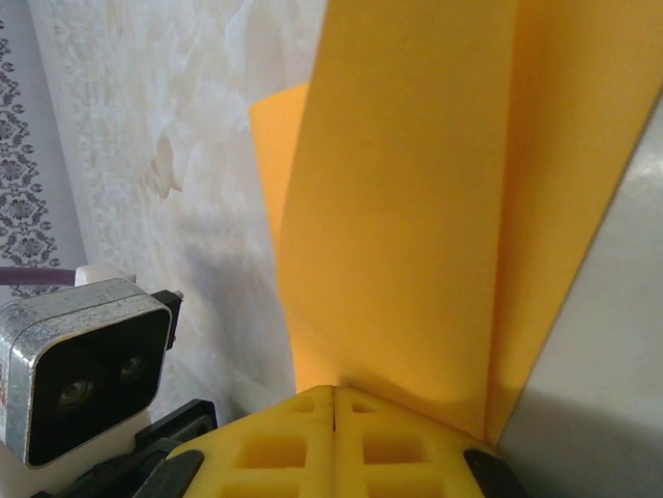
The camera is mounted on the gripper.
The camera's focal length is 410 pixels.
Where along the depth axis is the surface at x=503, y=371, counting from the camera? (Unit: centimeters) -> 6 cm.
Determine whether the surface at x=233, y=300 is positioned at a distance of less than 9.8 cm from the camera. -> No.
Quick one: depth of the surface at x=112, y=350? (Unit: centimeters) -> 12 cm.
Find the depth of the surface at x=13, y=295. (Unit: centimeters) -> 62 cm.
Let me check the distance from the surface at x=85, y=133 to the surface at x=13, y=295. (Unit: centimeters) -> 40 cm.
The surface at x=85, y=133 or the surface at x=108, y=413, which one's closer? -> The surface at x=108, y=413.
What's the camera's distance to the surface at x=404, y=220? (Unit: centimeters) -> 7 cm.
